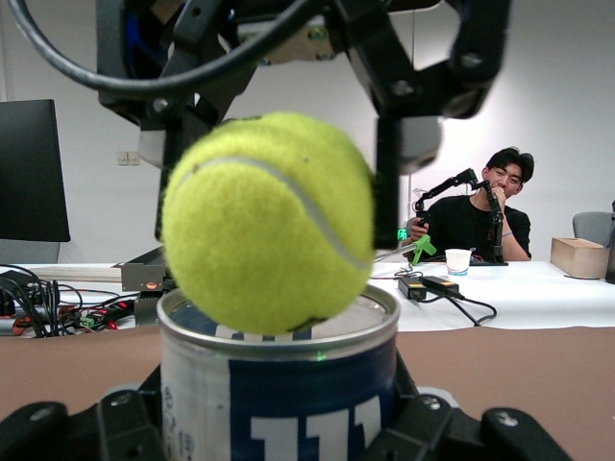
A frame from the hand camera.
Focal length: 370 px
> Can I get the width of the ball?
5.2 cm
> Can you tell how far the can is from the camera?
8.7 cm
